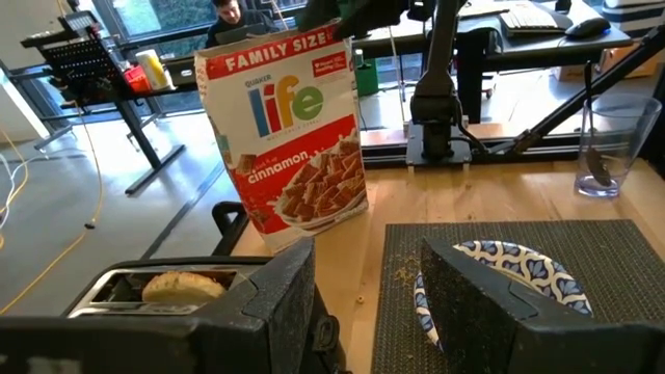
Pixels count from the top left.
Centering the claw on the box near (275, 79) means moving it 9cm left and 4cm up.
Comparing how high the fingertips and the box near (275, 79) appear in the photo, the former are lower.
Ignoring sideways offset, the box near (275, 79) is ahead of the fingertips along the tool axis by 37cm.
